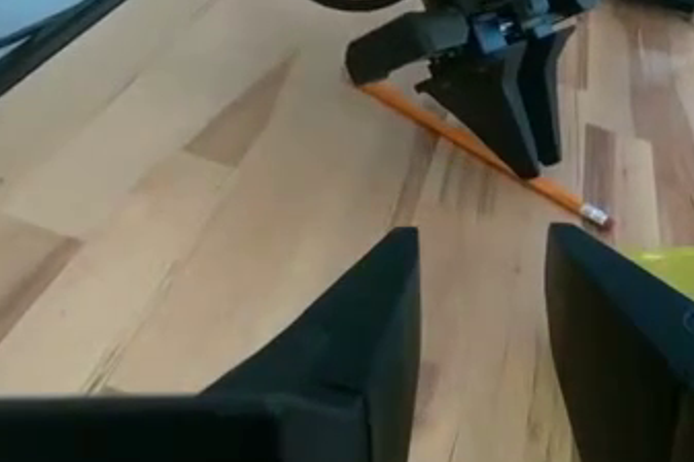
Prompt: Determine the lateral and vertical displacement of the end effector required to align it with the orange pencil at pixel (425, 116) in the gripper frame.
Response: left: 0.005 m / down: 0.071 m

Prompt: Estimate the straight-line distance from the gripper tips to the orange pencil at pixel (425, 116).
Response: 0.294 m

